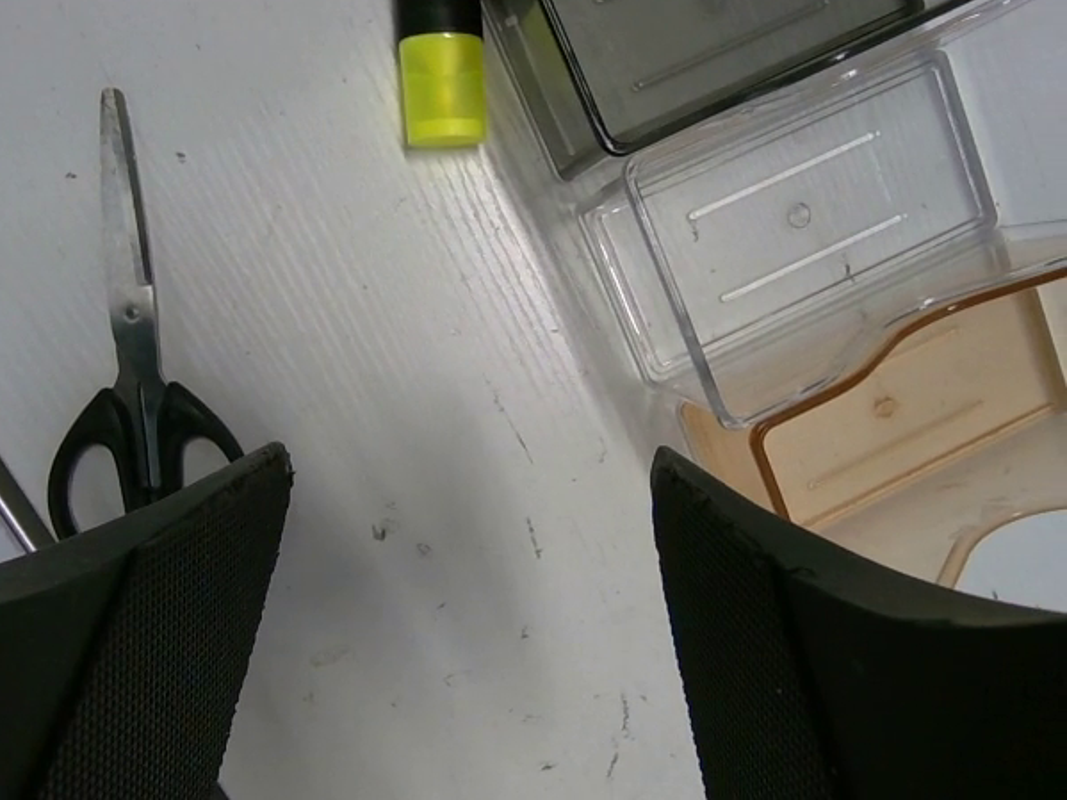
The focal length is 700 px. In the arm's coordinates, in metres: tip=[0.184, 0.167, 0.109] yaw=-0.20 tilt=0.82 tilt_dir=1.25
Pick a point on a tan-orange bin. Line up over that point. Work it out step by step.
Tan-orange bin: at (765, 481)
Where the gripper would land: (443, 408)
Gap right in the image ~ 0.088 m
Gap up in the image ~ -0.014 m
Image right, in the arm's axes = (cos(yaw), sin(yaw)) = (cos(-0.20), sin(-0.20)) = (0.980, -0.199)
Image up, in the arm's axes = (-sin(yaw), cos(yaw)) = (0.199, 0.980)
Move = gap right * image right + gap up * image up = 0.088 * (0.980, -0.199) + (-0.014) * (0.199, 0.980) = (0.083, -0.031) m
Target = tip + move = (0.184, 0.167) + (0.083, -0.031) = (0.267, 0.136) m
Distance to move = sqrt(0.083**2 + (-0.031)**2) = 0.089 m
Lined up to begin with (within 0.02 m)? 0.089 >= 0.02, so no
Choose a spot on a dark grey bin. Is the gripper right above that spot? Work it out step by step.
Dark grey bin: at (542, 79)
Where the gripper would land: (443, 408)
Gap right in the image ~ 0.033 m
Gap up in the image ~ 0.114 m
Image right, in the arm's axes = (cos(yaw), sin(yaw)) = (cos(-0.20), sin(-0.20)) = (0.980, -0.199)
Image up, in the arm's axes = (-sin(yaw), cos(yaw)) = (0.199, 0.980)
Move = gap right * image right + gap up * image up = 0.033 * (0.980, -0.199) + 0.114 * (0.199, 0.980) = (0.055, 0.105) m
Target = tip + move = (0.184, 0.167) + (0.055, 0.105) = (0.239, 0.272) m
Distance to move = sqrt(0.055**2 + 0.105**2) = 0.119 m
Lined up (within 0.02 m)? 0.119 >= 0.02, so no
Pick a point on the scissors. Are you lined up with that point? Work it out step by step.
Scissors: at (132, 408)
Where the gripper would land: (443, 408)
Gap right in the image ~ -0.103 m
Gap up in the image ~ 0.001 m
Image right, in the arm's axes = (cos(yaw), sin(yaw)) = (cos(-0.20), sin(-0.20)) = (0.980, -0.199)
Image up, in the arm's axes = (-sin(yaw), cos(yaw)) = (0.199, 0.980)
Move = gap right * image right + gap up * image up = -0.103 * (0.980, -0.199) + 0.001 * (0.199, 0.980) = (-0.101, 0.021) m
Target = tip + move = (0.184, 0.167) + (-0.101, 0.021) = (0.083, 0.188) m
Distance to move = sqrt((-0.101)**2 + 0.021**2) = 0.103 m
Lined up (within 0.02 m)? 0.103 >= 0.02, so no
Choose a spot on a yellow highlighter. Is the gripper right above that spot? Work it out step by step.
Yellow highlighter: at (439, 70)
Where the gripper would land: (443, 408)
Gap right in the image ~ -0.003 m
Gap up in the image ~ 0.110 m
Image right, in the arm's axes = (cos(yaw), sin(yaw)) = (cos(-0.20), sin(-0.20)) = (0.980, -0.199)
Image up, in the arm's axes = (-sin(yaw), cos(yaw)) = (0.199, 0.980)
Move = gap right * image right + gap up * image up = -0.003 * (0.980, -0.199) + 0.110 * (0.199, 0.980) = (0.019, 0.108) m
Target = tip + move = (0.184, 0.167) + (0.019, 0.108) = (0.203, 0.275) m
Distance to move = sqrt(0.019**2 + 0.108**2) = 0.110 m
Lined up (within 0.02 m)? 0.110 >= 0.02, so no
